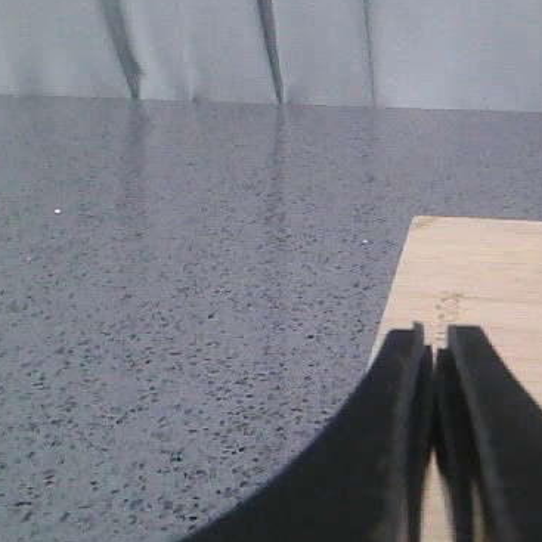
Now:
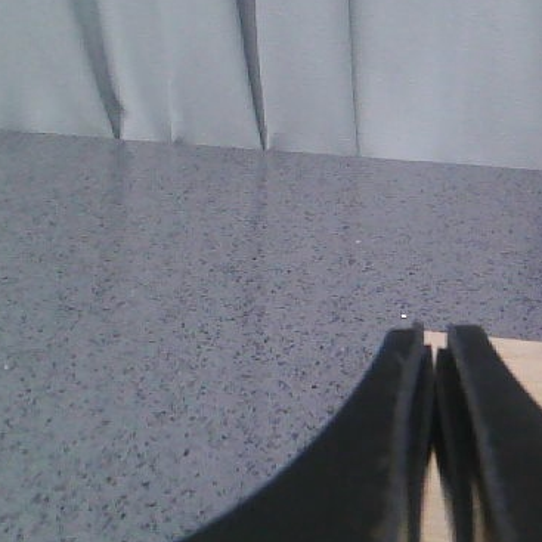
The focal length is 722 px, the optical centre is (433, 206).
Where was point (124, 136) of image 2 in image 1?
[142, 96]
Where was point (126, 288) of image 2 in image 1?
[147, 203]
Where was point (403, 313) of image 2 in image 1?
[426, 215]
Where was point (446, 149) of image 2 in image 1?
[463, 97]
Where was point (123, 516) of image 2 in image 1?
[149, 362]
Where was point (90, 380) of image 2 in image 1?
[114, 267]
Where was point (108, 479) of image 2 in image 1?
[133, 336]
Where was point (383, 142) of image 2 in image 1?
[399, 92]
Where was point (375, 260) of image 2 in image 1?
[396, 179]
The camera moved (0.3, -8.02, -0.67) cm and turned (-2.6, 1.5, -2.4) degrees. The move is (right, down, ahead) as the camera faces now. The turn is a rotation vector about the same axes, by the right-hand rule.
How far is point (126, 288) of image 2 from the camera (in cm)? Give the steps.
Match in image 1: (147, 203)
Lens distortion: small
With the camera's turn undone = (147, 203) rotated by (2.6, -1.5, 2.4) degrees = (125, 157)
Parallax in y = 157 - 288 = -131 px
Pixels from centre = 157 - 206 = -49 px
Depth = (focal length * move down - pixels from centre * move ahead) / parallax = (722 * (-8.02) - (-49) * (-0.67)) / (-131) = (-5790.44 - 32.83) / (-131) = -5823.27 / (-131) = 44.5 cm
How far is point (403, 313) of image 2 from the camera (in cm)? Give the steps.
Match in image 1: (426, 215)
Lens distortion: small
With the camera's turn undone = (426, 215) rotated by (2.6, -1.5, 2.4) degrees = (407, 182)
Parallax in y = 182 - 313 = -131 px
Pixels from centre = 182 - 206 = -24 px
Depth = (focal length * move down - pixels from centre * move ahead) / parallax = (722 * (-8.02) - (-24) * (-0.67)) / (-131) = (-5790.44 - 16.08) / (-131) = -5806.52 / (-131) = 44.3 cm
